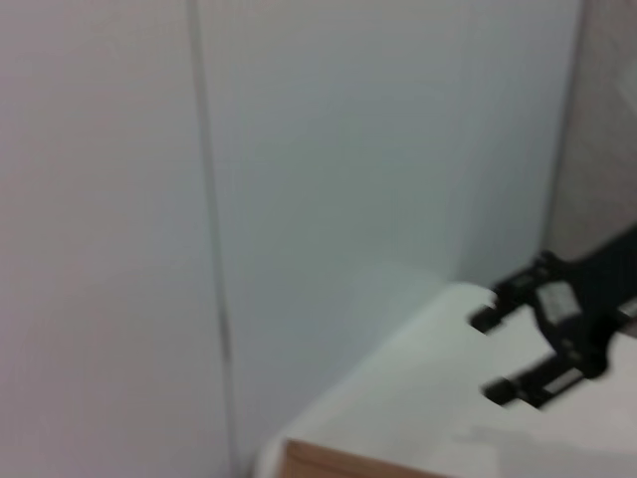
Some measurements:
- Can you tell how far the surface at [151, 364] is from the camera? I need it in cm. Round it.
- 44 cm
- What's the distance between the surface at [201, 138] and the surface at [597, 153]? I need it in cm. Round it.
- 87 cm
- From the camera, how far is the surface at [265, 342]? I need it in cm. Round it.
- 55 cm
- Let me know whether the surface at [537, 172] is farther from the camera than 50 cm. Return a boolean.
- True
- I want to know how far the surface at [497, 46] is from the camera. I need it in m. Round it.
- 0.77 m
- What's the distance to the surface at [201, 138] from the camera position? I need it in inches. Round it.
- 17 in
